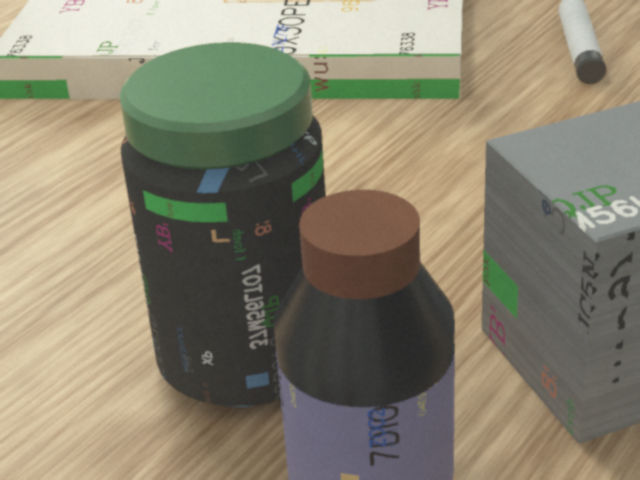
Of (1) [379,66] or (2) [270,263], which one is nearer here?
(2) [270,263]

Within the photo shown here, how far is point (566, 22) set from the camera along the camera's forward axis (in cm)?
60.0

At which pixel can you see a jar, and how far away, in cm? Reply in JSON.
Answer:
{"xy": [219, 208], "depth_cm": 34.3}

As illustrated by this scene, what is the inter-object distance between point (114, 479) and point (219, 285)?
0.07m

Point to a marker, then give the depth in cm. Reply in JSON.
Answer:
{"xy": [582, 41], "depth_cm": 57.4}

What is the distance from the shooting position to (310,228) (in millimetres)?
298

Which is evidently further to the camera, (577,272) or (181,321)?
(181,321)

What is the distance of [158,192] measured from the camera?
1.133 ft

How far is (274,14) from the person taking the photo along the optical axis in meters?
0.60

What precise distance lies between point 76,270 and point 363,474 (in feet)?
0.62

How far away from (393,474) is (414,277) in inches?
2.17

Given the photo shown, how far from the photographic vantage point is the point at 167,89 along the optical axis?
35.0 cm

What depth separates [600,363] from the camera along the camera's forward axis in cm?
35.4

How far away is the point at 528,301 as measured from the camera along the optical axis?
1.236 feet

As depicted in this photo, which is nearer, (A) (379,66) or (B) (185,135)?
(B) (185,135)

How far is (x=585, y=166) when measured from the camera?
359mm

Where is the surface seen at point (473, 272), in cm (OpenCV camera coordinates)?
(5.7, 1.2, 44.7)

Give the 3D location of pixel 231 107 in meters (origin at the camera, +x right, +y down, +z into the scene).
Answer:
(-0.025, -0.037, 0.339)

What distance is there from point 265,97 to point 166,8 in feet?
0.94
